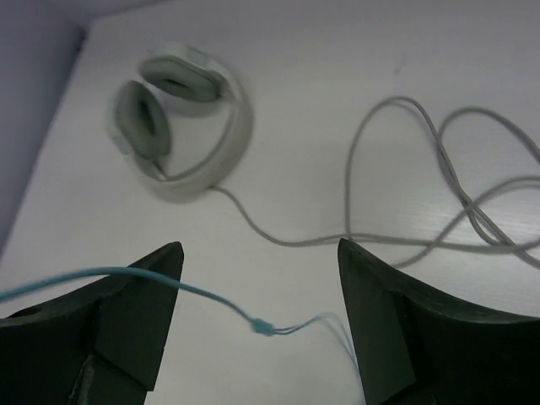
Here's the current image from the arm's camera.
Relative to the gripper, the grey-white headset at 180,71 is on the left.
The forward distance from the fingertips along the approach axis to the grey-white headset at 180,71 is 31.0 centimetres.
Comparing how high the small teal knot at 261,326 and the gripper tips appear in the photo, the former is lower.
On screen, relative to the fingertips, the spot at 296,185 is higher.
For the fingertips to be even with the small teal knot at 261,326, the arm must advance 4.8 centimetres.
